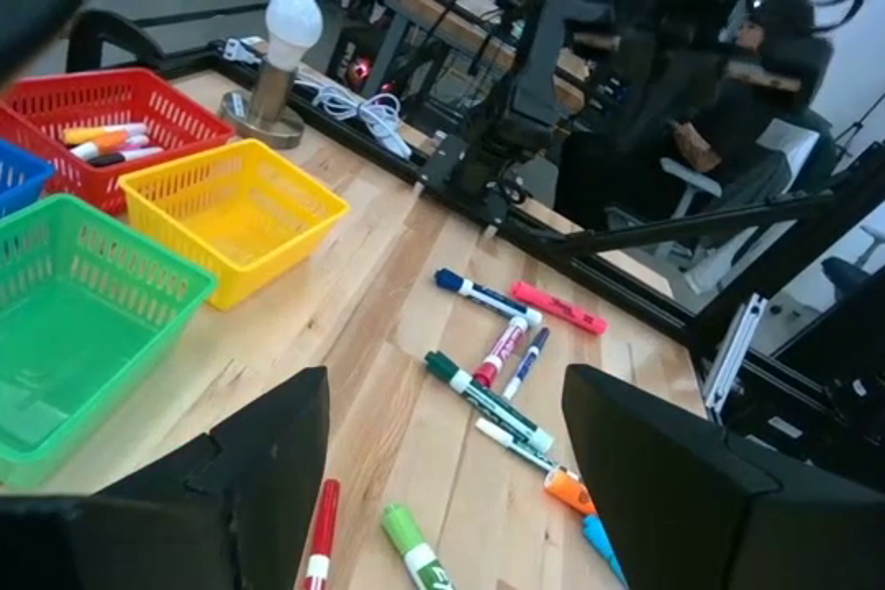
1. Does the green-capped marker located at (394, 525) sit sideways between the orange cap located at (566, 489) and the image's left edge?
yes
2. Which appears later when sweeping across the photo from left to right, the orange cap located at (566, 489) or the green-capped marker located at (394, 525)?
the orange cap
